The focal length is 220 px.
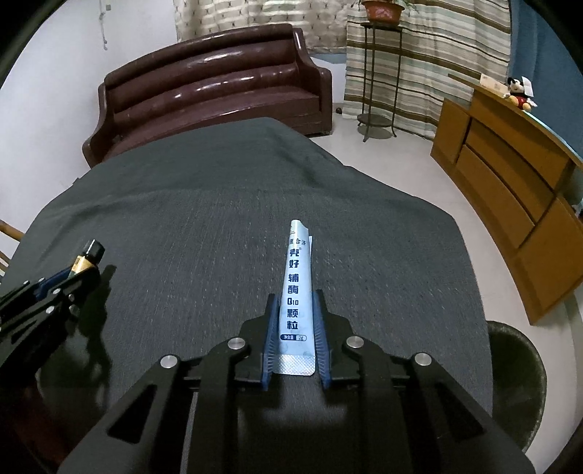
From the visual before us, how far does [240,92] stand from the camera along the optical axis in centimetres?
147.1

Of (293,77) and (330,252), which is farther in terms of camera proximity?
(293,77)

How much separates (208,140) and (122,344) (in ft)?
1.099

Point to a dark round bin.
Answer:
(517,383)

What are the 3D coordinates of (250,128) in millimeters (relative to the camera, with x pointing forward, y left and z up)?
(350, 80, 207)

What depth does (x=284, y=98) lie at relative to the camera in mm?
1310

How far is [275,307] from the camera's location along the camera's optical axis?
0.350 ft

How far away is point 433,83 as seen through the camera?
3.775 feet

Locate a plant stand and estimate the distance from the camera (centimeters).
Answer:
[379,73], 130.9 centimeters

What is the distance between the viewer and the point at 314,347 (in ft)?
0.315

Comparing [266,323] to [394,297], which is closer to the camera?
[266,323]

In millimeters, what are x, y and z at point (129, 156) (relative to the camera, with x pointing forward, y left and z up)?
(351, 352, 191)

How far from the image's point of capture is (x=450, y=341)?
0.103 metres

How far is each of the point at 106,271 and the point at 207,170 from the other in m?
0.178

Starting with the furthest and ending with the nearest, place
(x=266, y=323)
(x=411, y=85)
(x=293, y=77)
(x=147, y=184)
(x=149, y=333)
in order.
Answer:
(x=293, y=77)
(x=411, y=85)
(x=147, y=184)
(x=149, y=333)
(x=266, y=323)

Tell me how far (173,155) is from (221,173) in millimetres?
132

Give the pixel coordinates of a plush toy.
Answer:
[519,95]

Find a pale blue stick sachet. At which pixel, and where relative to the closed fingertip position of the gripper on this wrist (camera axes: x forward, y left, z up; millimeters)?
(297, 292), offset (-17, 0, 13)

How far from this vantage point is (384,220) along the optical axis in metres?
0.169

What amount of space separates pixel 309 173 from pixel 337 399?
0.752 ft

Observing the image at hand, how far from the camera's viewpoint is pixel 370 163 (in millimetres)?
1308

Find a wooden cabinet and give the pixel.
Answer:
(510, 175)
